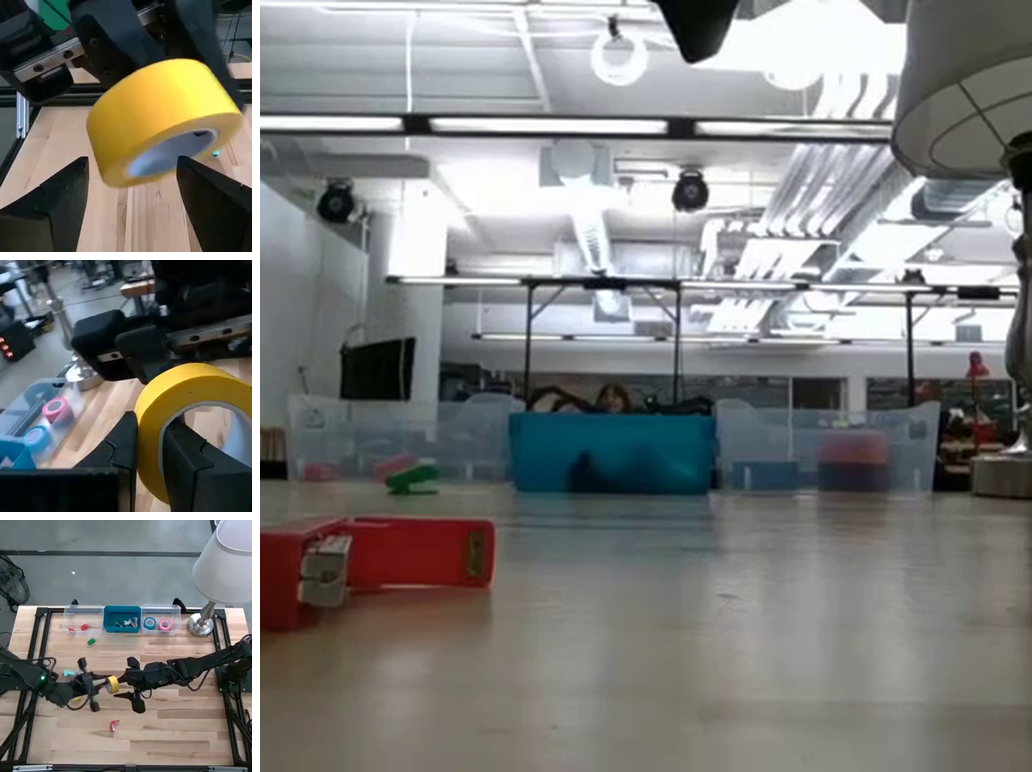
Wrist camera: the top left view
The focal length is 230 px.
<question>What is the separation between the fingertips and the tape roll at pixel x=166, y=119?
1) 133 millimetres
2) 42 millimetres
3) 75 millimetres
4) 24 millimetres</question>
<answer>2</answer>
